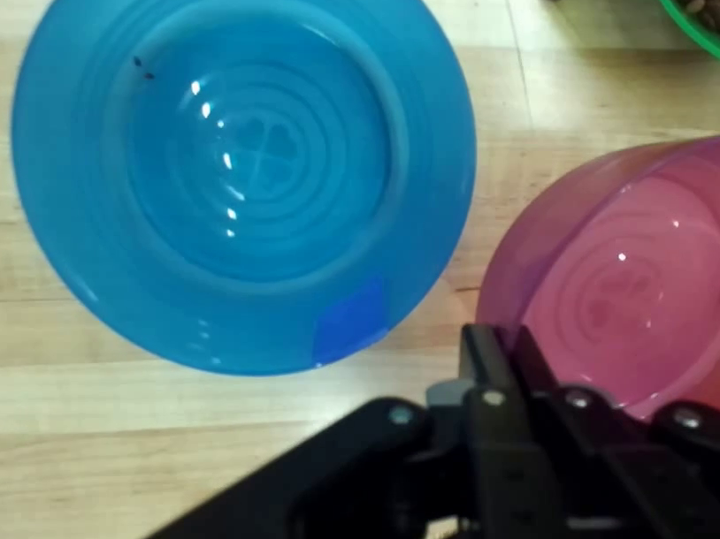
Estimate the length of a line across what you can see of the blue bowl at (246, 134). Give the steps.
Physical size ≈ 14.3 cm
Edges: (16, 178), (473, 178)
Size in the image = 473 − 16 = 457 px
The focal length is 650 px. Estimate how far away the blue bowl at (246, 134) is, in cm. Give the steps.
Distance = focal length × physical size ÷ size in the image = 650 × 14.3 ÷ 457 = 20.3 cm
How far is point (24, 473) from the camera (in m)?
0.233
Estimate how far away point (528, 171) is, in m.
0.227
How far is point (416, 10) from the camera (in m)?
0.199
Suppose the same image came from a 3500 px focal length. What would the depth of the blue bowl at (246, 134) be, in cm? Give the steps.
Distance = focal length × physical size ÷ size in the image = 3500 × 14.3 ÷ 457 = 109.5 cm
